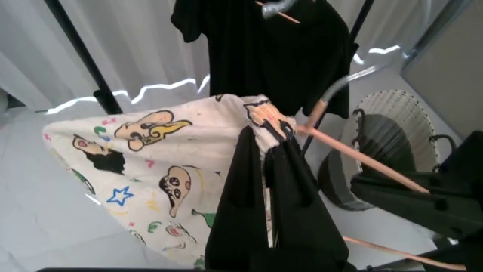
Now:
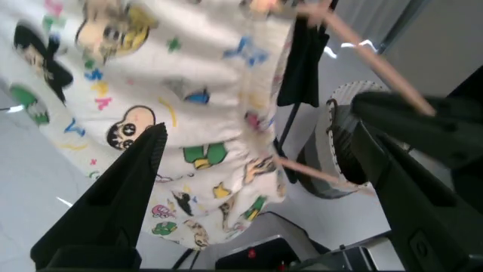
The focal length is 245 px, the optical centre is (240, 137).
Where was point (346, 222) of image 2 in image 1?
[370, 236]
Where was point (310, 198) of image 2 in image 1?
[333, 209]
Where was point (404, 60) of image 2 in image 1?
[438, 66]
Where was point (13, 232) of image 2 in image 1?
[47, 227]
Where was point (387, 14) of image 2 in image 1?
[420, 19]
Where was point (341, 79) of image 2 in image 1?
[368, 86]
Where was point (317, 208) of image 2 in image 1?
[340, 219]
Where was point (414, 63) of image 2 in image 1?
[450, 70]
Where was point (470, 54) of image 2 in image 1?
out of view
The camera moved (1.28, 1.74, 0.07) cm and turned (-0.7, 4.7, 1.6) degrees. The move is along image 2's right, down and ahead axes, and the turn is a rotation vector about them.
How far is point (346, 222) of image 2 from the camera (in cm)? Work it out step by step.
Match in image 1: (370, 236)
Lens distortion: small
Corrected for the turn = (370, 236) rotated by (0.7, -4.7, -1.6) degrees = (347, 226)
Shift in y = 226 − 222 = 4 px, too small to triangulate
Depth ≈ 119.3 cm
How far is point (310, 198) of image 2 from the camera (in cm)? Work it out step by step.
Match in image 1: (333, 209)
Lens distortion: small
Corrected for the turn = (333, 209) rotated by (0.7, -4.7, -1.6) degrees = (312, 202)
Shift in y = 202 − 198 = 4 px, too small to triangulate
Depth ≈ 123.6 cm
